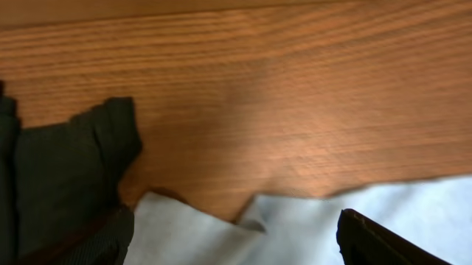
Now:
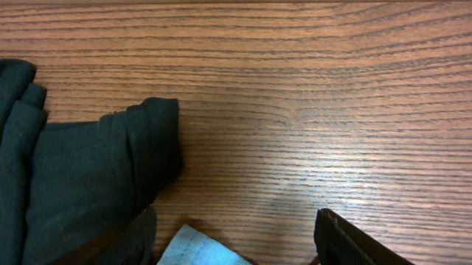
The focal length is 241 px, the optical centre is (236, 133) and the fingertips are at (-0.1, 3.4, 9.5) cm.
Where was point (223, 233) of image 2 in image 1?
[185, 194]
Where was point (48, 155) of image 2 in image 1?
[27, 154]
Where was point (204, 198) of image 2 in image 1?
[163, 170]
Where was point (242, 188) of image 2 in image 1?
[195, 160]
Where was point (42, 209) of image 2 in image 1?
[28, 197]
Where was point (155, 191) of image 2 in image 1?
[122, 169]
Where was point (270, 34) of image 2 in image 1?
[200, 38]
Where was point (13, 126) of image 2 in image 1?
out of view
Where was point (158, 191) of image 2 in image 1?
[124, 168]
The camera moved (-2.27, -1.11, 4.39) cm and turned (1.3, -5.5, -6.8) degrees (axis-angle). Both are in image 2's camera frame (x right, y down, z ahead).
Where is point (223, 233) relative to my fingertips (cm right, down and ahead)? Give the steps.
In image 1: (185, 194)
Lens distortion: small
Corrected for the turn = (185, 194) rotated by (-1.3, 5.5, 6.8) degrees = (201, 194)
Parallax in y = 194 - 233 = -39 px
Pixels from centre = 194 - 133 = 61 px
Depth = (focal length × move down - pixels from centre × move ahead) / parallax = (241 × (-1.11) - 61 × 4.39) / (-39) = (-267.51 - 267.79) / (-39) = -535.3 / (-39) = 13.7 cm
Right of the camera = (x - centre x) × depth / focal length = (223 - 236) × 13.7 / 241 = -0.7 cm
Down from the camera = (y - centre y) × depth / focal length = (233 - 133) × 13.7 / 241 = 5.7 cm
From the fingertips = (right, down, depth) - fingertips = (-0.7, 5.7, 13.7) - (-0.1, 3.4, 9.5) = (-0.6, 2.3, 4.2) cm
Would the fingertips close on that exact spot? no
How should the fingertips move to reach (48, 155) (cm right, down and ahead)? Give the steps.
In image 1: (27, 154)
Lens distortion: small
Corrected for the turn = (27, 154) rotated by (-1.3, 5.5, 6.8) degrees = (63, 136)
Parallax in y = 136 - 155 = -19 px
Pixels from centre = 136 - 133 = 3 px
Depth = (focal length × move down - pixels from centre × move ahead) / parallax = (241 × (-1.11) - 3 × 4.39) / (-19) = (-267.51 - 13.17) / (-19) = -280.68 / (-19) = 14.8 cm
Right of the camera ≈ -11.8 cm
Down from the camera ≈ 1.4 cm
From the fingertips = (right, down, depth) - fingertips = (-11.8, 1.4, 14.8) - (-0.1, 3.4, 9.5) = (-11.7, -2.0, 5.3) cm
Would the fingertips close on that exact spot? no
